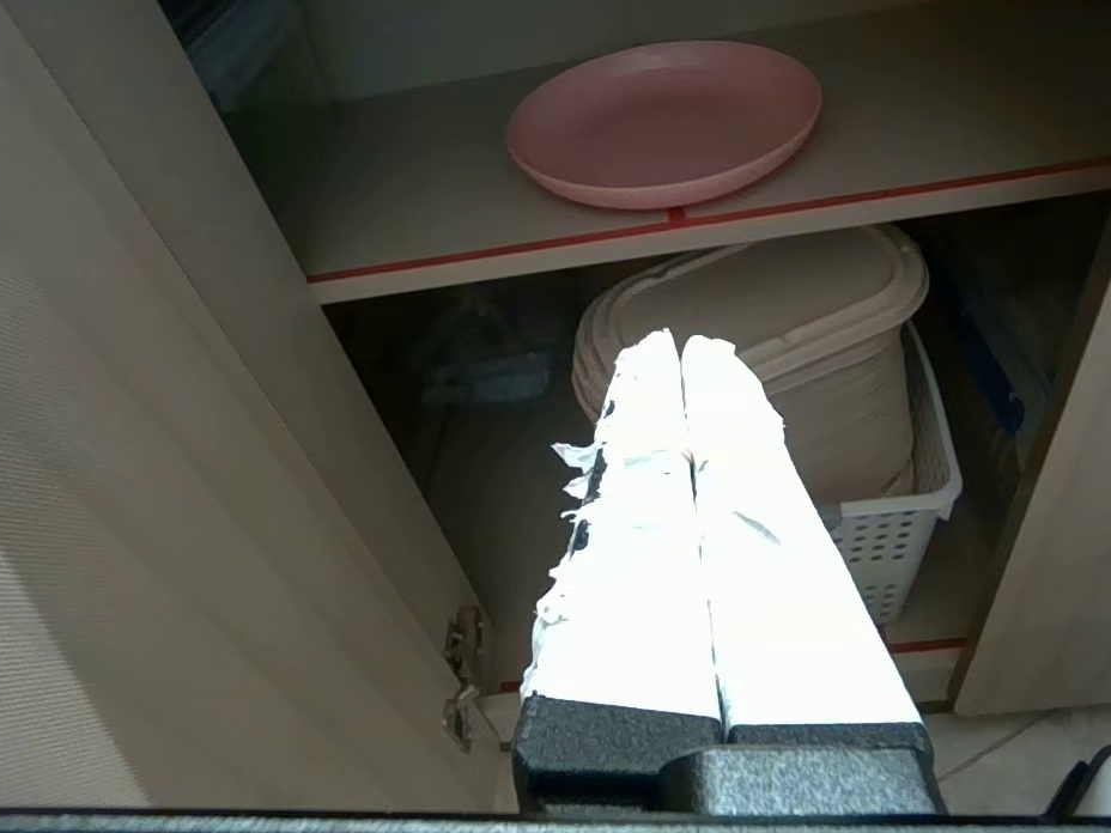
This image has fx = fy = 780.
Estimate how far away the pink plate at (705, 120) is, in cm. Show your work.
Actual size ≈ 19.5 cm
Endpoints: (508, 142), (819, 108)
Size in pixels = sqrt((819 - 508)^2 + (142 - 108)^2) = 313 px
Distance = focal length * actual size / size in pixels = 780 * 19.5 / 313 = 48.6 cm
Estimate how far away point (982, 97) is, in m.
0.487
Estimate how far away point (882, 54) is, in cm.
55.0
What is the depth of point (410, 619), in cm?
53.8
